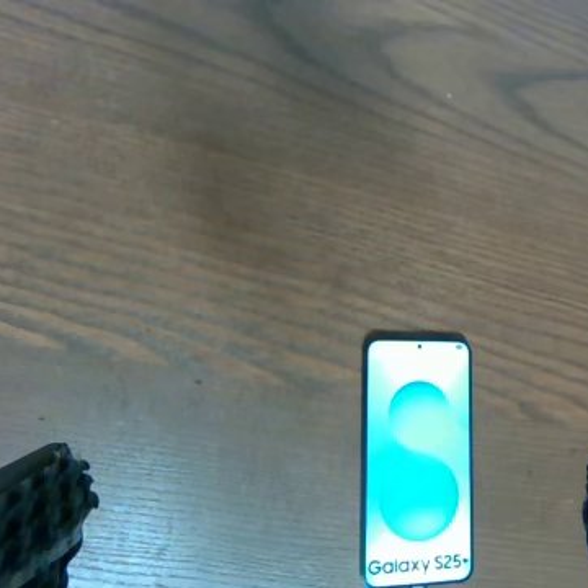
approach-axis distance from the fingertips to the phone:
18.8 cm.
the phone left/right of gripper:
Right.
